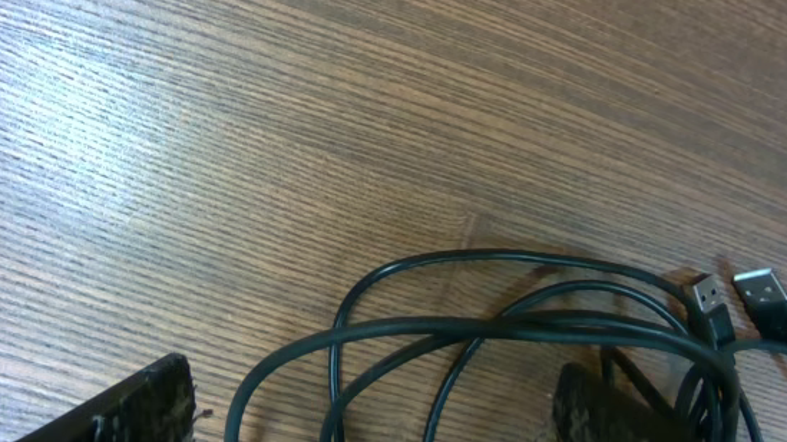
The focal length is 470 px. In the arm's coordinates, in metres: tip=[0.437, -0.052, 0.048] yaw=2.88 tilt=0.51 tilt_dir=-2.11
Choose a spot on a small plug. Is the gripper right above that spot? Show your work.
Small plug: at (776, 313)
Where the gripper would land: (350, 329)
Offset right in the picture: about 0.159 m
Offset up in the picture: about 0.003 m
Picture right, in the arm's axes = (cos(yaw), sin(yaw)) = (cos(2.88), sin(2.88)) = (-0.966, 0.259)
Picture up, in the arm's axes = (-sin(yaw), cos(yaw)) = (-0.259, -0.966)
Move = offset right * picture right + offset up * picture up = 0.159 * (-0.966, 0.259) + 0.003 * (-0.259, -0.966) = (-0.154, 0.038) m
Target = tip + move = (0.437, -0.052) + (-0.154, 0.038) = (0.283, -0.014) m
Distance to move = sqrt((-0.154)^2 + 0.038^2) = 0.159 m
Lined up (within 0.02 m)? 0.159 >= 0.02, so no
